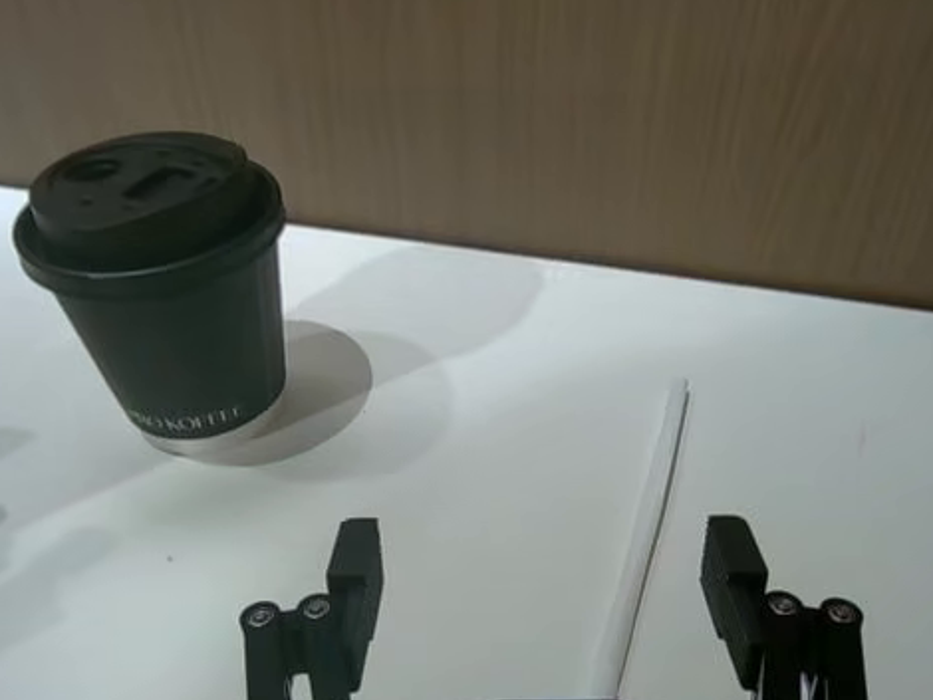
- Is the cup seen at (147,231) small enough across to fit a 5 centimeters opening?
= no
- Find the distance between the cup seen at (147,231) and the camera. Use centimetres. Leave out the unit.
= 24.4
